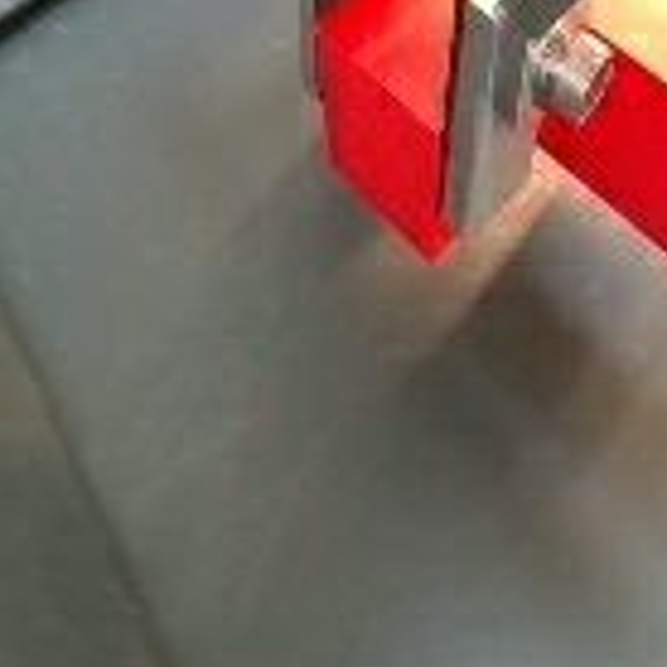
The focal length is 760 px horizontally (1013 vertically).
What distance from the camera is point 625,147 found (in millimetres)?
146

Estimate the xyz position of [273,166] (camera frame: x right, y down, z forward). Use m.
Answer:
(-0.018, -0.038, 0.230)

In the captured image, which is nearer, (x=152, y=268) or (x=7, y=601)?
(x=7, y=601)

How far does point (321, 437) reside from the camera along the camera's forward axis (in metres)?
0.19

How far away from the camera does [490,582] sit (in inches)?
6.94

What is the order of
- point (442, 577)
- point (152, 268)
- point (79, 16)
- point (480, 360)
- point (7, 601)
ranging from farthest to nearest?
point (79, 16) → point (152, 268) → point (480, 360) → point (442, 577) → point (7, 601)

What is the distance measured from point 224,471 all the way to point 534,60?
115mm

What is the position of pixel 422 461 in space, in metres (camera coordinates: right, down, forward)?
(0.022, 0.024, 0.189)

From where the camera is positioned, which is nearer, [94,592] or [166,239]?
[94,592]

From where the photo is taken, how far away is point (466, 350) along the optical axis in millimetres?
199

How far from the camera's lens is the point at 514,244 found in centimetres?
21.0

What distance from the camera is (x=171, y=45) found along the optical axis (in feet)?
0.84

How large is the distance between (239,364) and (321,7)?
8.3 centimetres

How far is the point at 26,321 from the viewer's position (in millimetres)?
218

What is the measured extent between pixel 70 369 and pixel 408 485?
9.5 cm

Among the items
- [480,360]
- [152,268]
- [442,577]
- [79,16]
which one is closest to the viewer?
[442,577]

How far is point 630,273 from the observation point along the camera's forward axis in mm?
203

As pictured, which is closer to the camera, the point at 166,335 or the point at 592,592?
the point at 592,592

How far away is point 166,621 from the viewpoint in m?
0.18

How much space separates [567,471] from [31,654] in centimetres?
12.2

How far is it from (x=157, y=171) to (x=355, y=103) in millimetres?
104

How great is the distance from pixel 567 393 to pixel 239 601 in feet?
0.29

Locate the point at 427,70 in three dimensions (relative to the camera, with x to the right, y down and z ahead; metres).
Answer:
(0.018, -0.037, 0.140)
